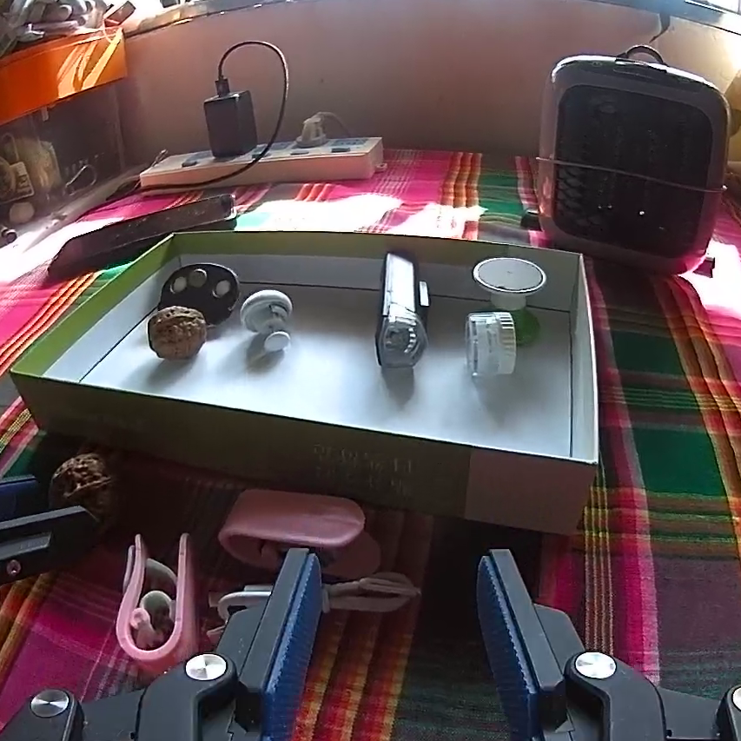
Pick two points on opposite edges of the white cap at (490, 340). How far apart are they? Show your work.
Real size ≈ 2.7 cm
Endpoints: (489, 312), (492, 375)
Size in the image = √((492 − 489)² + (375 − 312)²) = 63 px
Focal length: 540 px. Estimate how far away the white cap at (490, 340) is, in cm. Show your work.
Distance from the camera = focal length × real size / size in the image = 540 × 2.7 / 63 = 23.1 cm
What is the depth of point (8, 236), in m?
0.45
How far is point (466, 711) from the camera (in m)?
0.13
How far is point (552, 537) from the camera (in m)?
0.17
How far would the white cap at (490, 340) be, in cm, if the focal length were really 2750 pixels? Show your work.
Distance from the camera = focal length × real size / size in the image = 2750 × 2.7 / 63 = 117.9 cm
